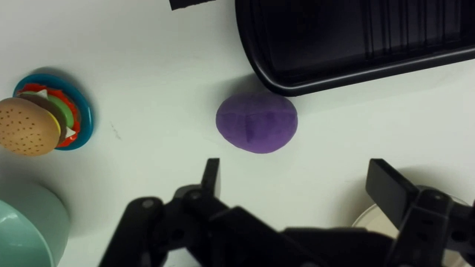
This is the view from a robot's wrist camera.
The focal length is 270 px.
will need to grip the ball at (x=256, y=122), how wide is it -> Approx. 8.2 centimetres.
